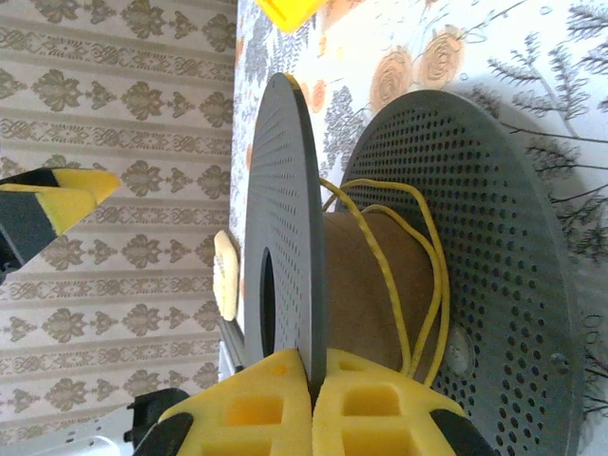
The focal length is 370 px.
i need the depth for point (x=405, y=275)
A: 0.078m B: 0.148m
B

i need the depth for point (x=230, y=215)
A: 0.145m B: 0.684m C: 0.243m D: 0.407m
B

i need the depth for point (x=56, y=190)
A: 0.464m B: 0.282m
B

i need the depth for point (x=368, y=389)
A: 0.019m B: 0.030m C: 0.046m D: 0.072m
D

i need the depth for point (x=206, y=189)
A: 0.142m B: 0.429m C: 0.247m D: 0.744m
D

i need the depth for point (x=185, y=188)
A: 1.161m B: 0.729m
B

